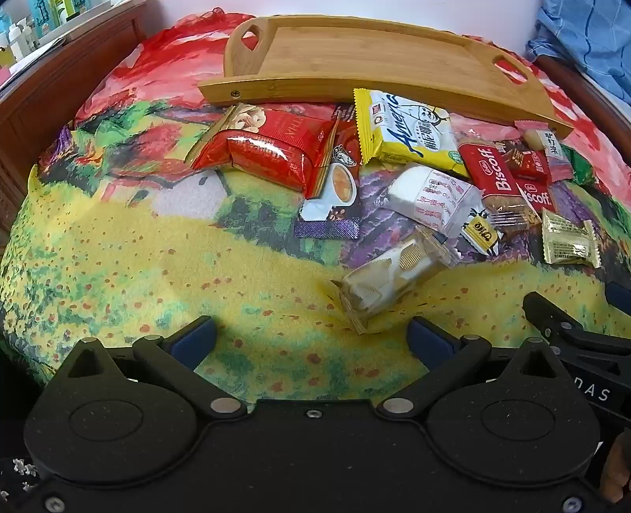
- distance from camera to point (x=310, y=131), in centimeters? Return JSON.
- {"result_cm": 16.8}
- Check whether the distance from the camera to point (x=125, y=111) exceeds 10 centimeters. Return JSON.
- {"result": true}
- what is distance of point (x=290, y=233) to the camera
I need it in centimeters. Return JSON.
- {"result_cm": 16.9}
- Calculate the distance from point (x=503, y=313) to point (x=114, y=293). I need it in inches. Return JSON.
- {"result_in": 9.6}
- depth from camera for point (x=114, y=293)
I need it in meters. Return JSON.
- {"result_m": 0.153}
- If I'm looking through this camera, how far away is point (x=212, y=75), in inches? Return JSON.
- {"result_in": 10.7}
